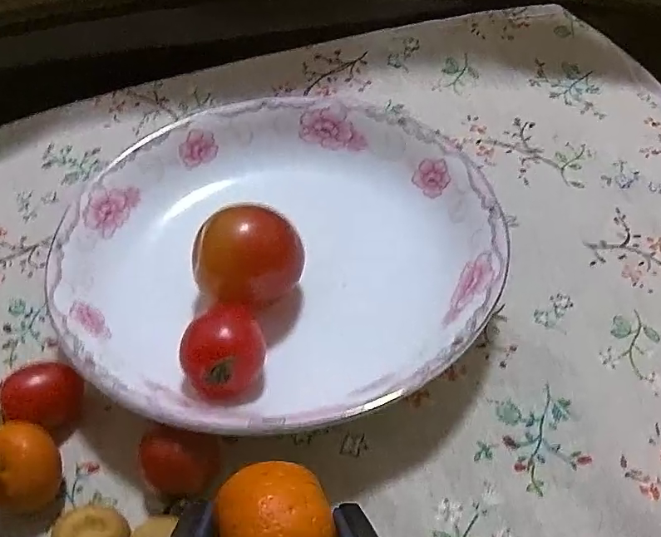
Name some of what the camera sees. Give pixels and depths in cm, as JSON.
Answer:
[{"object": "plate", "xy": [431, 328], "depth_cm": 22.7}]

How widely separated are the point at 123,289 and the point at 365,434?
0.120 metres

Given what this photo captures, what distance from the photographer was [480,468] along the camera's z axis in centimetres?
20.4

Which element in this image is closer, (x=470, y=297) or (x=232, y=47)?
(x=470, y=297)

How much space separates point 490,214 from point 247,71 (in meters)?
0.199

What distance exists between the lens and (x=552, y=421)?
21.5 cm

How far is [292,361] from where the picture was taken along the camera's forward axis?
22.8 centimetres

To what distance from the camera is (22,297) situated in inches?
10.60

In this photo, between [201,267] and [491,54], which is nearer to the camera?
[201,267]

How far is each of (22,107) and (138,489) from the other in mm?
313

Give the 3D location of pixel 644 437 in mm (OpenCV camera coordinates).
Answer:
(120, 59, 207)

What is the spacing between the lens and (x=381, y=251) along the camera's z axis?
0.872 ft

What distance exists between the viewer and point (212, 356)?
20.1 centimetres

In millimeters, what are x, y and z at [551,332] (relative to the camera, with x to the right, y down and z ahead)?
(90, 23, 241)

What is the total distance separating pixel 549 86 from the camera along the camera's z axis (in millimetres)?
367

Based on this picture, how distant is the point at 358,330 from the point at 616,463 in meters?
0.111

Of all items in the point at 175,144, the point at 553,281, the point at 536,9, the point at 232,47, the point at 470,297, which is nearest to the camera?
the point at 470,297

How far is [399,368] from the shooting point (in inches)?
8.34
